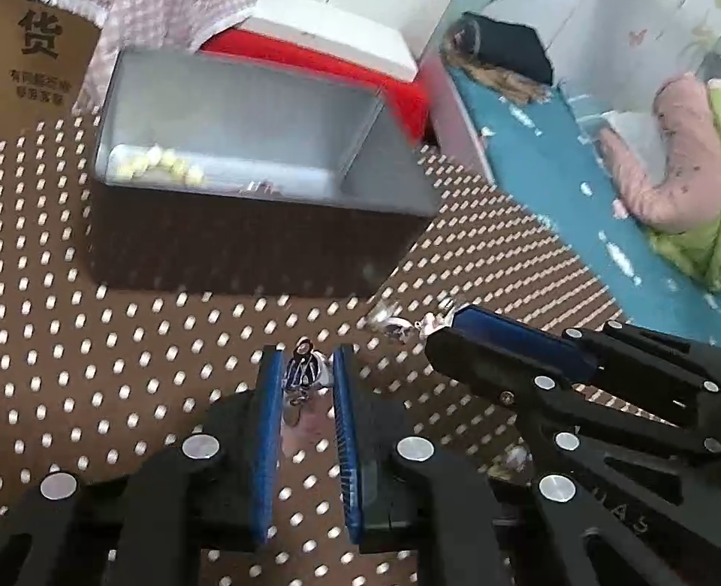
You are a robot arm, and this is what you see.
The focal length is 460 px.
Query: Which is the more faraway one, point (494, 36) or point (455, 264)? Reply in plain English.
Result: Probably point (494, 36).
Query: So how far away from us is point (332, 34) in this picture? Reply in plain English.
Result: Its depth is about 1156 mm.
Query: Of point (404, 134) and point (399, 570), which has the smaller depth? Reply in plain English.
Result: Point (399, 570) is in front.
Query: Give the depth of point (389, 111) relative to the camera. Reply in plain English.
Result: Roughly 234 mm from the viewpoint.
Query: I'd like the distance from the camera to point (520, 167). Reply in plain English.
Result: 1068 mm or so.
